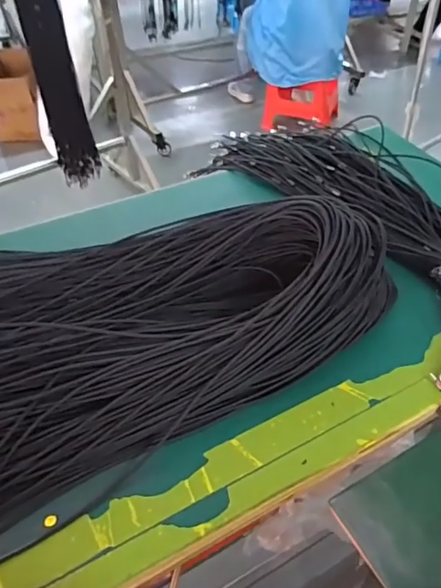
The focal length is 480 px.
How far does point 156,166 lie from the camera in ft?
7.823

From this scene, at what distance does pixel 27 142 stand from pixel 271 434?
227.6cm

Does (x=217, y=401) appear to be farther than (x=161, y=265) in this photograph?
No

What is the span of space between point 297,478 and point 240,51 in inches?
100.29

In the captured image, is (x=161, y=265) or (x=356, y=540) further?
(x=161, y=265)

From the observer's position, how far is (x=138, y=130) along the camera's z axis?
2287 mm

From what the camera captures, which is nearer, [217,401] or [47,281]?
[217,401]

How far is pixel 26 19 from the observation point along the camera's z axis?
5.158 ft

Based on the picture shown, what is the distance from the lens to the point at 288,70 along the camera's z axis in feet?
7.594

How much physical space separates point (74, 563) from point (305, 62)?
90.82 inches

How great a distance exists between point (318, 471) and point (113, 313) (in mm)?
309

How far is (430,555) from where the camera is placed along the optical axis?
0.445 m

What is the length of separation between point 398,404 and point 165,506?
29.0cm

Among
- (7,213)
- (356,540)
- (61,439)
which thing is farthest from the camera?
(7,213)

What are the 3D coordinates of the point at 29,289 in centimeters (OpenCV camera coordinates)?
(-23.2, -0.1, 63.6)

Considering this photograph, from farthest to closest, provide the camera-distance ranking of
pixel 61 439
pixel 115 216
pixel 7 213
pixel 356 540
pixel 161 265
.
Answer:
1. pixel 7 213
2. pixel 115 216
3. pixel 161 265
4. pixel 61 439
5. pixel 356 540

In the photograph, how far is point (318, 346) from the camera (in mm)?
558

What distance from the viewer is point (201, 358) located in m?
0.535

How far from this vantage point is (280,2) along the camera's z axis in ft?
7.239

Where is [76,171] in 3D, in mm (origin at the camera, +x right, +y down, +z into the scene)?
(-514, -441, 1896)

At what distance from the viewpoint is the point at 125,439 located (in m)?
0.519

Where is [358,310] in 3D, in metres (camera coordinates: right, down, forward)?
(0.175, 0.023, 0.582)

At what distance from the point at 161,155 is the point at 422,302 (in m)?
1.927
